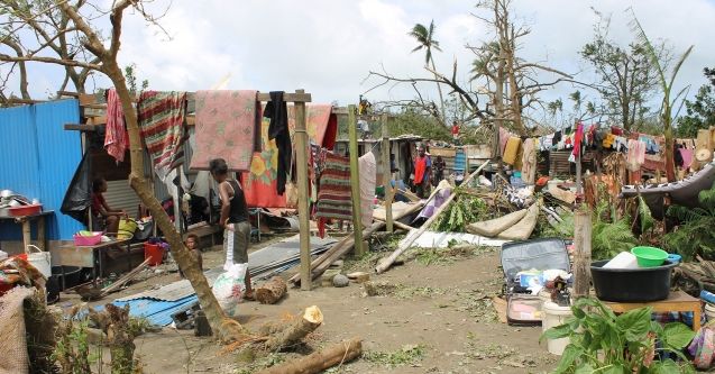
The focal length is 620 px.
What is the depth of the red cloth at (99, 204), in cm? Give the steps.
Edges: (101, 194), (101, 215)
Actual span ≈ 32.3 cm
Span in pixels = 215 − 194 = 21 px
Depth = focal length × actual span ÷ span in pixels = 620 × 32.3 ÷ 21 = 953.6 cm
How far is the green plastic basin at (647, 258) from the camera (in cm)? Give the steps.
Edges: (631, 253), (668, 253)
Actual span ≈ 27.6 cm
Span in pixels = 668 − 631 = 37 px
Depth = focal length × actual span ÷ span in pixels = 620 × 27.6 ÷ 37 = 462.5 cm
